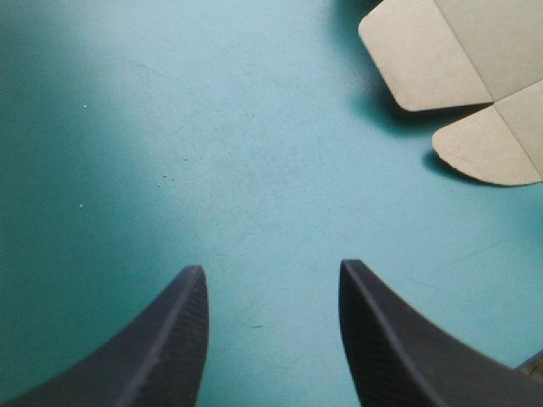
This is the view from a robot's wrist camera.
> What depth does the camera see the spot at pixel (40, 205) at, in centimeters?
44.5
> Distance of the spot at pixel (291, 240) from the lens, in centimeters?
41.6
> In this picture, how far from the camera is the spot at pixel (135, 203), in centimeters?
44.4
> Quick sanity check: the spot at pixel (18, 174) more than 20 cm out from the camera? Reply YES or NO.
YES
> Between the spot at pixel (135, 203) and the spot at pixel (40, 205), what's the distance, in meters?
0.099
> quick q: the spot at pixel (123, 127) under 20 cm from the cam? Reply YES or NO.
NO
